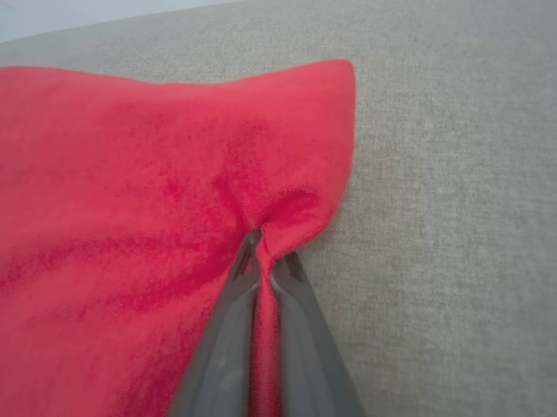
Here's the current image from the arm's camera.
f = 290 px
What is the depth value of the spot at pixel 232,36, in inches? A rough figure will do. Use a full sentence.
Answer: Seen from the camera, the spot at pixel 232,36 lies at a depth of 9 inches.
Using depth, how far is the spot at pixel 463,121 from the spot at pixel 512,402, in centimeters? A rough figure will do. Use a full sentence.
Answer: Going straight from the spot at pixel 463,121 to the spot at pixel 512,402 covers 11 centimeters.
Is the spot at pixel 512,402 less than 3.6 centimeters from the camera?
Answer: nope
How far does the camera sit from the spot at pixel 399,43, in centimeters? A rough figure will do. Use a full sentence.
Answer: The spot at pixel 399,43 sits 17 centimeters from the camera.
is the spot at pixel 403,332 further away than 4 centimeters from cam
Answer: yep
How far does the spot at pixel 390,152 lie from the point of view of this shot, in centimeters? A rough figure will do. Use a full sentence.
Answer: The spot at pixel 390,152 appears at a camera distance of 12 centimeters.
